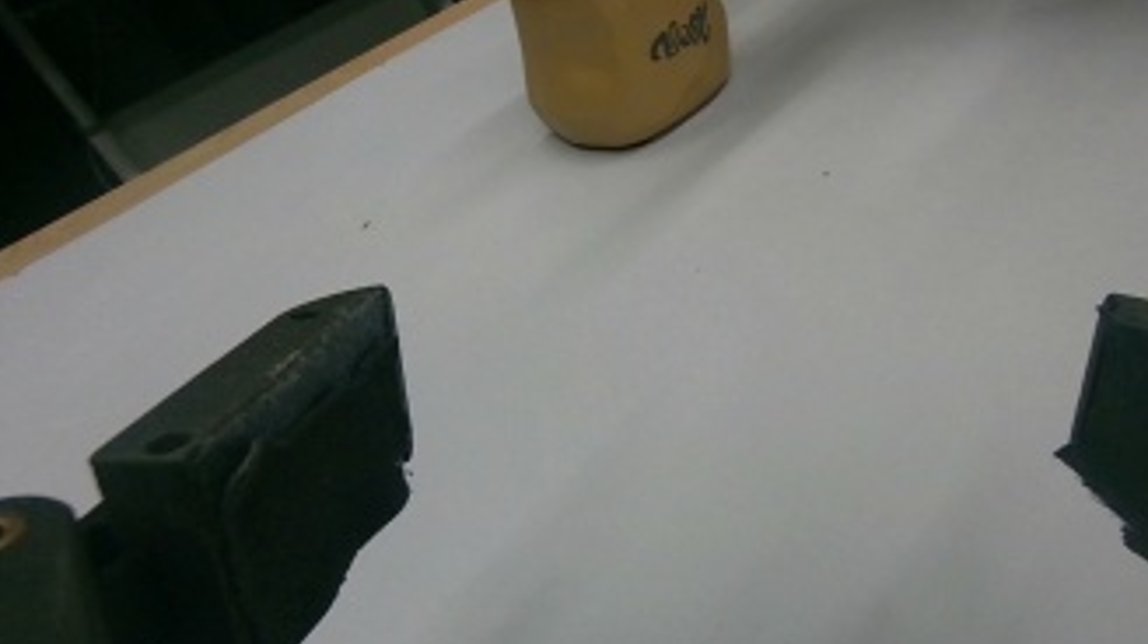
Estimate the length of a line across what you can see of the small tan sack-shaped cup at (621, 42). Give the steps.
Real size ≈ 7.8 cm
Edge pixels: (523, 42), (726, 42)
Apparent size = 726 - 523 = 203 px
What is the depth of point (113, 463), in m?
0.064
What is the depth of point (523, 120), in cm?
33.3
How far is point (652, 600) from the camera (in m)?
0.154
